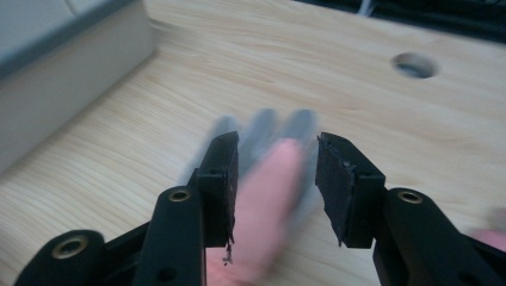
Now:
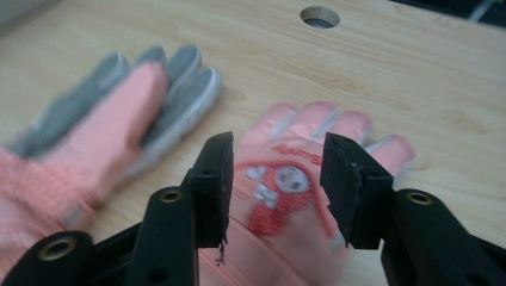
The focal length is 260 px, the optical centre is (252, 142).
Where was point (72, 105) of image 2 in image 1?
hidden
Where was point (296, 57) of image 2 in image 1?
[400, 113]
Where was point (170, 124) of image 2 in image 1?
[302, 201]
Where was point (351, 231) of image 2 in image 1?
on the gripper
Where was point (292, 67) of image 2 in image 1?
[399, 124]
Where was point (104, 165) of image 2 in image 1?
[257, 255]
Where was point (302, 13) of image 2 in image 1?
[393, 60]
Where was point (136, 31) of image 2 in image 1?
[232, 86]
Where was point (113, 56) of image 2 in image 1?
[227, 121]
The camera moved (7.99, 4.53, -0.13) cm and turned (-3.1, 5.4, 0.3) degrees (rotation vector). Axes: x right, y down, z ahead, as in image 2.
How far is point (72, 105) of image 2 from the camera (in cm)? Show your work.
Match in image 1: hidden, so can't triangulate
Depth by eye ≈ 18.8 cm
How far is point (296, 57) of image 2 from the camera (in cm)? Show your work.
Match in image 1: (400, 113)
Lens distortion: small
With the camera's turn undone = (400, 113) rotated by (3.1, -5.4, -0.3) degrees = (370, 100)
Disparity in x = 370 − 296 = 74 px
Pixels from centre = 370 − 252 = 118 px
Depth = (focal length × move right − pixels from centre × move ahead) ÷ disparity = (260 × 7.99 − 118 × (-0.13)) ÷ 74 = (2077.4 − (-15.34)) ÷ 74 = 2092.74 ÷ 74 = 28.3 cm
